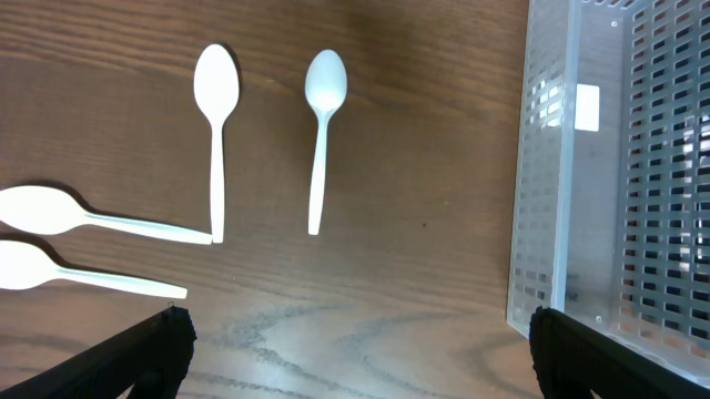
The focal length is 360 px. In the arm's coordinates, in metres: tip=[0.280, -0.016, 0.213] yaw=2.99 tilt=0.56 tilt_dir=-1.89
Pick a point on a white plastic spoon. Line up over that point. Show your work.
White plastic spoon: at (28, 267)
Where the gripper would land: (329, 261)
Offset right in the image ≈ -0.244 m
Offset up in the image ≈ -0.005 m
Image right, in the arm's axes = (cos(yaw), sin(yaw)) = (cos(2.99), sin(2.99)) = (-0.989, 0.151)
Image up, in the arm's axes = (-sin(yaw), cos(yaw)) = (-0.151, -0.989)
Move = offset right · image right + offset up · image up = -0.244 · (-0.989, 0.151) + (-0.005) · (-0.151, -0.989) = (0.242, -0.032) m
Target = tip + move = (0.280, -0.016) + (0.242, -0.032) = (0.522, -0.048) m
Distance to move = √(0.242² + (-0.032)²) = 0.244 m
Lined up before the move (within 0.02 m)? 0.244 ≥ 0.02, so no
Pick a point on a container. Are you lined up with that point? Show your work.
Container: at (610, 254)
Where the gripper would land: (329, 261)
Offset right in the image ≈ 0.268 m
Offset up in the image ≈ 0.008 m
Image right, in the arm's axes = (cos(yaw), sin(yaw)) = (cos(2.99), sin(2.99)) = (-0.989, 0.151)
Image up, in the arm's axes = (-sin(yaw), cos(yaw)) = (-0.151, -0.989)
Move = offset right · image right + offset up · image up = 0.268 · (-0.989, 0.151) + 0.008 · (-0.151, -0.989) = (-0.266, 0.033) m
Target = tip + move = (0.280, -0.016) + (-0.266, 0.033) = (0.014, 0.017) m
Distance to move = √((-0.266)² + 0.033²) = 0.268 m
Lined up (within 0.02 m)? 0.268 ≥ 0.02, so no
